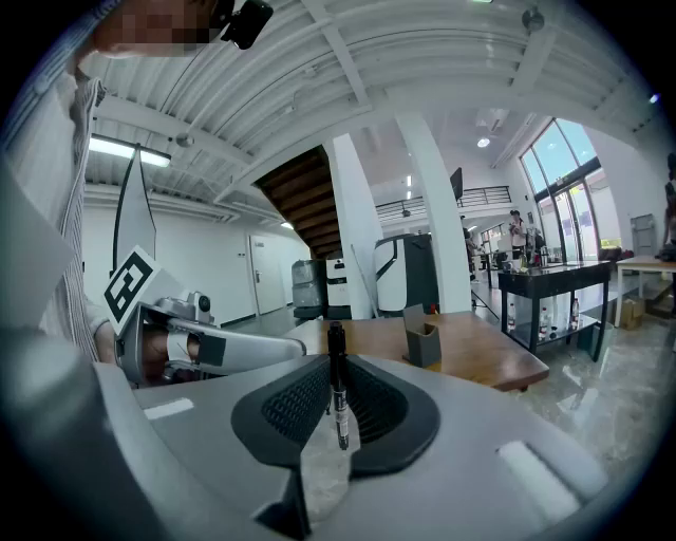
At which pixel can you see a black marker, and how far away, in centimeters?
(336, 386), 10 cm
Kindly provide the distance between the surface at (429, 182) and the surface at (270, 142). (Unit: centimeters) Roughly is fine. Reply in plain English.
I'd say 191 cm.
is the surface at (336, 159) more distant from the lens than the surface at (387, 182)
nope
